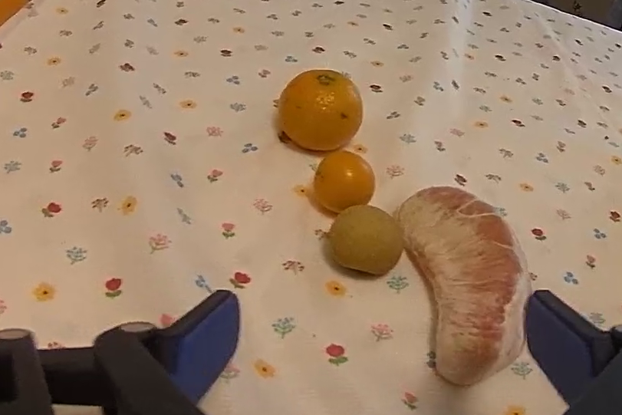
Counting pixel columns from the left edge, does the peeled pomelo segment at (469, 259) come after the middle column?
yes

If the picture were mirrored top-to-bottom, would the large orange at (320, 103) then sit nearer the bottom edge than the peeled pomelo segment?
yes

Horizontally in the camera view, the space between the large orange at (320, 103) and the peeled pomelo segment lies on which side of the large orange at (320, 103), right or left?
right

